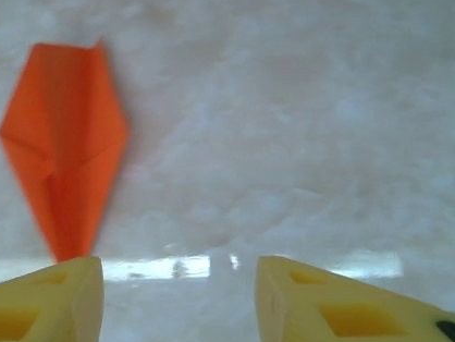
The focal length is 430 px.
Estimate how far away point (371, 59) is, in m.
0.337
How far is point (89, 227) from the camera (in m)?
0.327
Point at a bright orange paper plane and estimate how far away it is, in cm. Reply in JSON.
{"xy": [64, 131], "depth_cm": 34.5}
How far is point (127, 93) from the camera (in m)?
0.356
